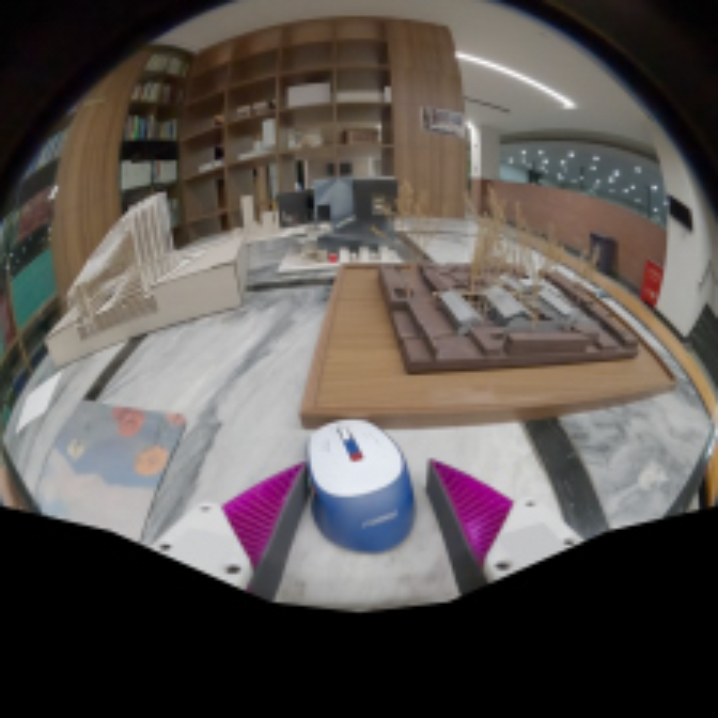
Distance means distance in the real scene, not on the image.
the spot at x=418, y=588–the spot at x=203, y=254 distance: 665 millimetres
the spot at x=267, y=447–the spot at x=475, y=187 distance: 7500 millimetres
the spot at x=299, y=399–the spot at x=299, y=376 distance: 36 millimetres
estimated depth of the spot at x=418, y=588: 125 millimetres
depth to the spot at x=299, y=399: 275 millimetres
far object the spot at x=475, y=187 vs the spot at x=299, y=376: the spot at x=475, y=187
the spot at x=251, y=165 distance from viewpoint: 2310 millimetres
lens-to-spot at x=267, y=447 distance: 225 millimetres
